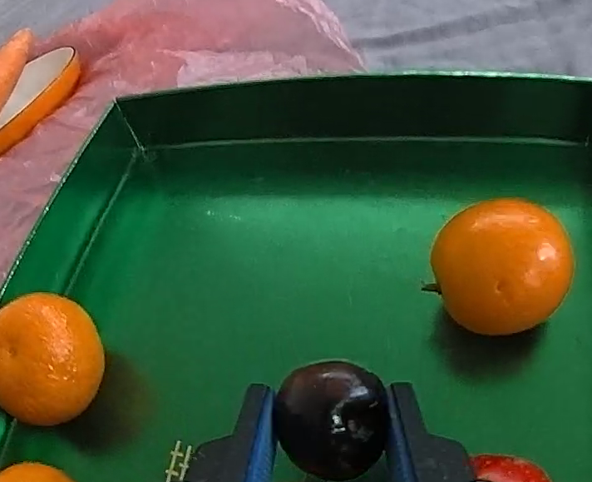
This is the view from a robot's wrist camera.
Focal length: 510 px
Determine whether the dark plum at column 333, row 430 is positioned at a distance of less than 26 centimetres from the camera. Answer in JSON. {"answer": true}
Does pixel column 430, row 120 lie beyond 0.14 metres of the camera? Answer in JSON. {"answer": true}
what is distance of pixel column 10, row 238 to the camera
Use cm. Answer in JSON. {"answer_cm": 24.3}
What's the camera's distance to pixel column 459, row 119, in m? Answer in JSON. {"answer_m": 0.197}
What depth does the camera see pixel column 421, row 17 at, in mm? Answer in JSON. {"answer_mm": 287}
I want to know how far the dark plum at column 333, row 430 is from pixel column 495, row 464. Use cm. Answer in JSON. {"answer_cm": 3.7}
